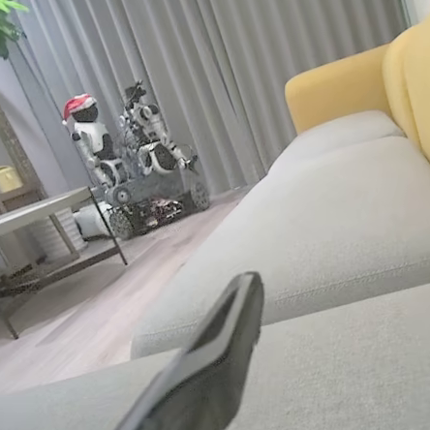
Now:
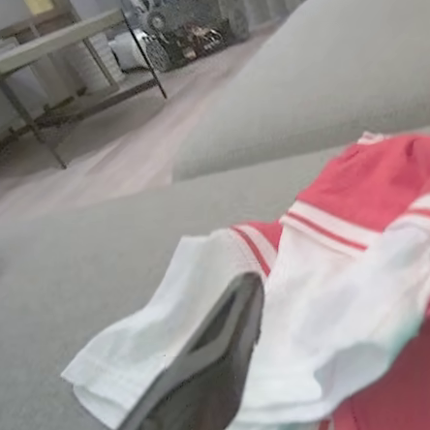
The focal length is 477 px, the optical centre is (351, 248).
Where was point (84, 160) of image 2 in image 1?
[38, 329]
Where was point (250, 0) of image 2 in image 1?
[211, 174]
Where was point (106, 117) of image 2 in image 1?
[63, 285]
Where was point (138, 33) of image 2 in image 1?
[103, 205]
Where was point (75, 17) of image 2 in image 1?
[42, 194]
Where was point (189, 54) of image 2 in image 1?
[151, 223]
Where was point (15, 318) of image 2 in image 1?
out of view
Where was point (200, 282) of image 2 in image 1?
out of view
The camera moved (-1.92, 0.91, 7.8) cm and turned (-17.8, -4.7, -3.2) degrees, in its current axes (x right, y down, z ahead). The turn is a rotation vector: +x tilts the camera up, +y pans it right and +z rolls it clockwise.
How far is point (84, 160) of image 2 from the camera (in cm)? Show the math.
In image 1: (38, 329)
Lens distortion: small
With the camera's turn undone = (38, 329) rotated by (17.8, 4.7, 3.2) degrees = (91, 163)
Disparity in x = 91 - 84 = 7 px, too small to triangulate
Estimated depth ~ 200.1 cm
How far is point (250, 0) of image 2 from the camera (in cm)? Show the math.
In image 1: (211, 174)
Lens distortion: small
With the camera's turn undone = (211, 174) rotated by (17.8, 4.7, 3.2) degrees = (249, 5)
Disparity in y = 5 - 0 = 5 px, too small to triangulate
Estimated depth ~ 347.0 cm
